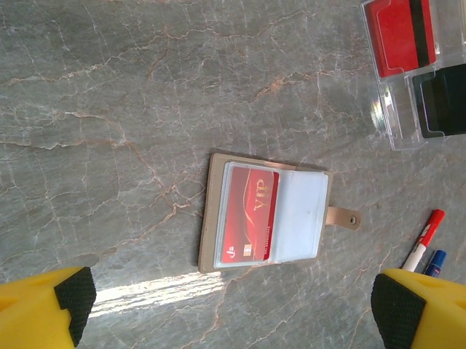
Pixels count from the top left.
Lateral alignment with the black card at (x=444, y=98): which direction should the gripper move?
right

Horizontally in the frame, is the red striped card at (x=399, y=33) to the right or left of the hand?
right

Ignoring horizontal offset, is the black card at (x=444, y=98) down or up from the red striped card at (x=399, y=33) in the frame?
down

